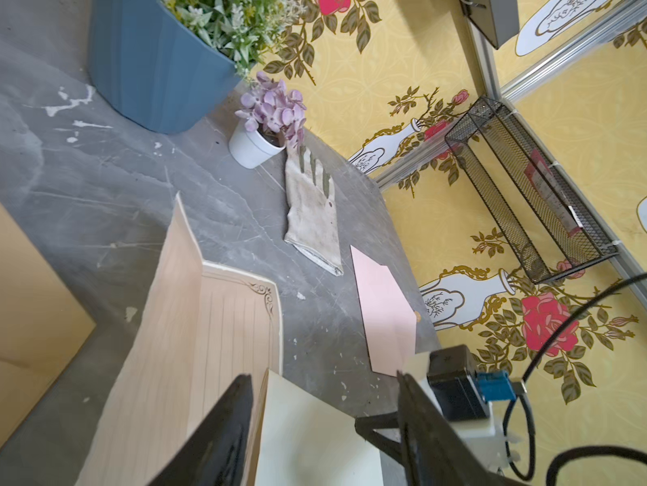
<question>Give me the depth of the spot at pixel <536, 223>. In mm, please. Answer in JSON.</question>
<answer>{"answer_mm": 687}</answer>
<question>How much deeper does the spot at pixel <508, 183> sit in the image than the spot at pixel <297, 352>? In mm, please. Answer in JSON.</question>
<answer>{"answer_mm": 419}</answer>
<question>What's the distance from my viewpoint to the spot at pixel <318, 127>? In mm, please. Answer in JSON.</question>
<answer>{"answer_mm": 693}</answer>
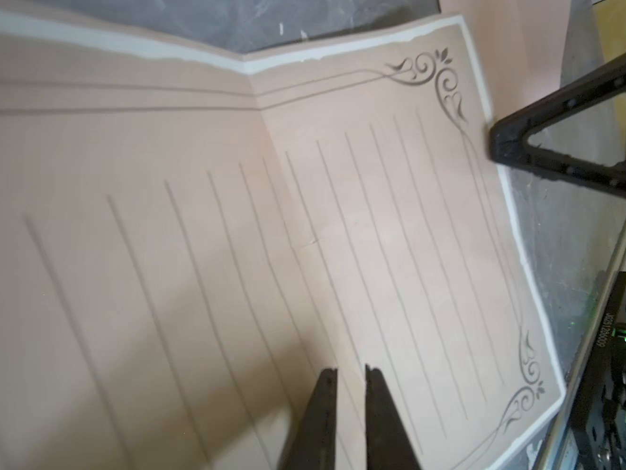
<question>Give me the depth of the spot at pixel <53, 289>. In mm, please. Answer in JSON.</question>
<answer>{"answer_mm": 75}</answer>
<question>How much deeper does the spot at pixel <474, 437> sit in the image than the spot at pixel <286, 262>? In mm, please. Answer in JSON.</question>
<answer>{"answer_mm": 42}</answer>
<question>What's the distance from my viewpoint to the spot at pixel <92, 310>? In mm, please. Answer in JSON.</question>
<answer>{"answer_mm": 79}</answer>
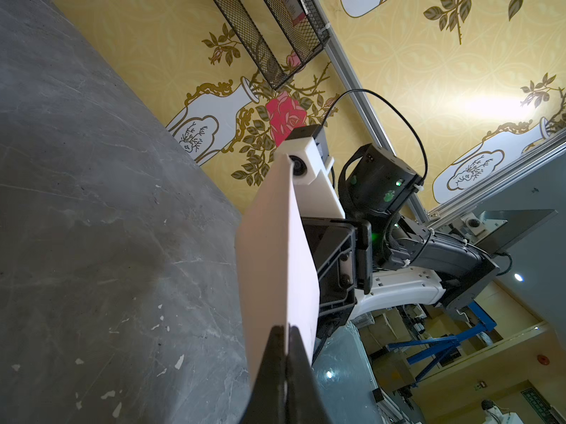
<question>Give me the depth of the spot at pixel <234, 114>. In mm, please. Answer in JSON.</question>
<answer>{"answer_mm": 592}</answer>
<question>What's the distance from my viewpoint to the spot at pixel <255, 110>? In mm, please. Answer in JSON.</question>
<answer>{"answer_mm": 592}</answer>
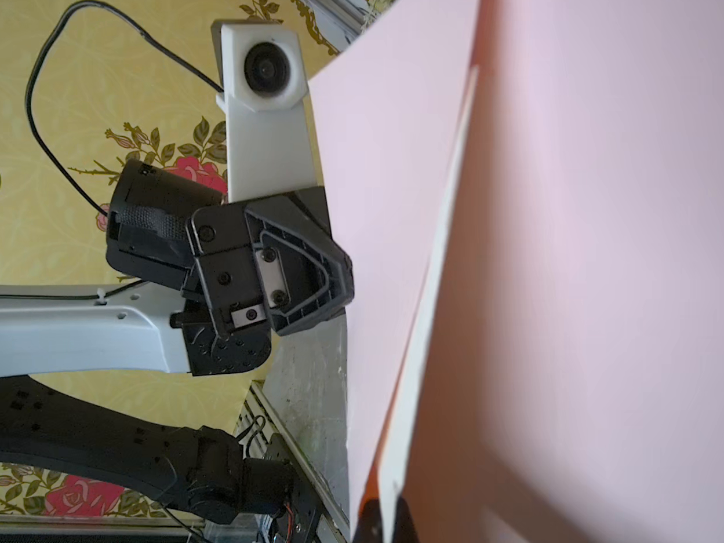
<question>Give me the depth of the spot at pixel <55, 135>. In mm, please. Answer in JSON.</question>
<answer>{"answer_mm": 631}</answer>
<question>What's the distance from my viewpoint to the spot at pixel <263, 472>? In mm, please. Answer in JSON.</question>
<answer>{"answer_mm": 493}</answer>
